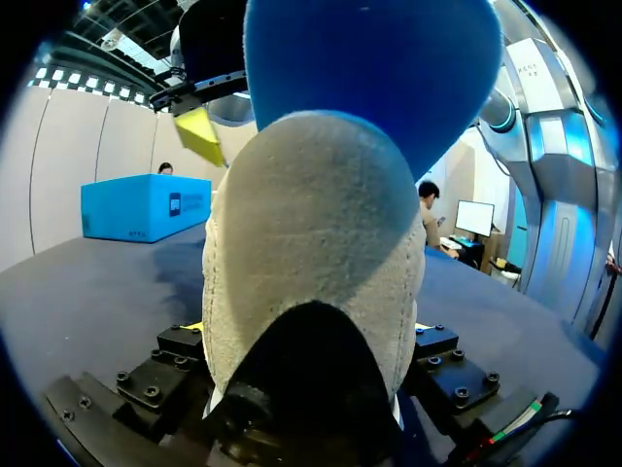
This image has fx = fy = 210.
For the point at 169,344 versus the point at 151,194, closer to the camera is the point at 169,344.
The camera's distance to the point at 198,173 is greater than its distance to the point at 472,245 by 617 mm.
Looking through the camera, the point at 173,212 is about 411 mm away.
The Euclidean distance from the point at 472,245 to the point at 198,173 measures 3427 mm.
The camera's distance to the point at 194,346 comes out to 68 mm.
